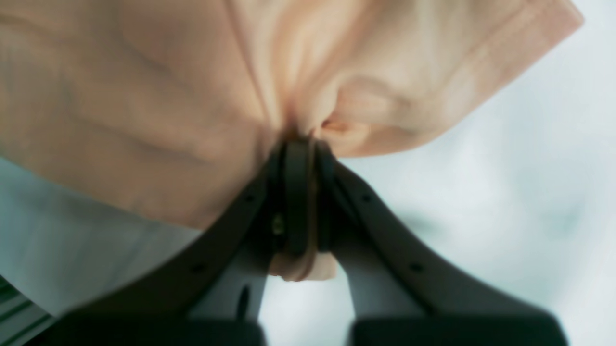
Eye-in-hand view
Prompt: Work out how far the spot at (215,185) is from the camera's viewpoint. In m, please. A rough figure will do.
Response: 0.13 m.

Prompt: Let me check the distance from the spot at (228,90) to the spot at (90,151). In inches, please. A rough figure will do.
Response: 3 in.

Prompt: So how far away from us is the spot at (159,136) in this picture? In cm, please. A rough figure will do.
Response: 13 cm.

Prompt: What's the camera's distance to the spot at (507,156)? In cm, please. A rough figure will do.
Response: 15 cm.

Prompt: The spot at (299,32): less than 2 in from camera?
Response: No.

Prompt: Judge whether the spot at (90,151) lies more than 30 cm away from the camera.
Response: No.

